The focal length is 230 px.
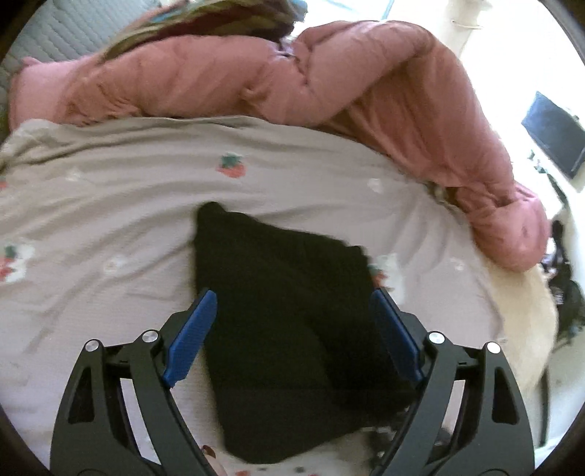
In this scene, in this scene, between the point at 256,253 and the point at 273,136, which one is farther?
the point at 273,136

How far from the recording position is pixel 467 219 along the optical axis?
46.2 cm

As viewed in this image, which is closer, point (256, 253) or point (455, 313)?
point (256, 253)

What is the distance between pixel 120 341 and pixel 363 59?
1.837ft

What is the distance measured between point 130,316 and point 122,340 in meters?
0.030

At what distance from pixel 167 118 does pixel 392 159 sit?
0.519 m

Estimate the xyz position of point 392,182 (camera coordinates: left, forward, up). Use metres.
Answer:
(-0.227, 0.466, 0.115)

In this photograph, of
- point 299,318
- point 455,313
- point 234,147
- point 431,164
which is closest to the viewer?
point 299,318

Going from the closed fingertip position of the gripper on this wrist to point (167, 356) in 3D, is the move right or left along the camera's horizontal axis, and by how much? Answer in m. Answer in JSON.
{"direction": "left", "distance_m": 0.043}

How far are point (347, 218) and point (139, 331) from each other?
334 mm

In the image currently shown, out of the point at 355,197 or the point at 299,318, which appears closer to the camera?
the point at 299,318

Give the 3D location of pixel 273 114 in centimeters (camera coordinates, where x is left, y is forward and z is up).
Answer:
(3.7, 40.5, 23.8)

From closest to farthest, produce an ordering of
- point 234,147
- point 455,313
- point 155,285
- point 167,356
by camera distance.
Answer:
point 167,356 → point 155,285 → point 455,313 → point 234,147

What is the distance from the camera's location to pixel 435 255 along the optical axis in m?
0.369

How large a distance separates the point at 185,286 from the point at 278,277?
0.108m

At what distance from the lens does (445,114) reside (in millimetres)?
323

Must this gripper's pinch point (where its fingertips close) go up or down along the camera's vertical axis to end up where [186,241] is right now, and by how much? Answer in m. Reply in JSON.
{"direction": "up", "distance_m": 0.025}

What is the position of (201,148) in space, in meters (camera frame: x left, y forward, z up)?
(0.162, 0.360, 0.153)

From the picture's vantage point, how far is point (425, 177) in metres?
0.494

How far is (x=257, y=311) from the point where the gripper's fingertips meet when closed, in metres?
0.068

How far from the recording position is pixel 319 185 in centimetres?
38.9

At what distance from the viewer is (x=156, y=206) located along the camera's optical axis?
264 millimetres

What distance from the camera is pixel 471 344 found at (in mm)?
257

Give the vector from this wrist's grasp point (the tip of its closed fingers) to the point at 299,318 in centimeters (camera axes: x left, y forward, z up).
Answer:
(-0.7, 5.9, -4.0)

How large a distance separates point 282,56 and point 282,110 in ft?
0.461

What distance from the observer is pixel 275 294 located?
19.8 cm

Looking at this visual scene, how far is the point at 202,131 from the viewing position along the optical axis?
377mm
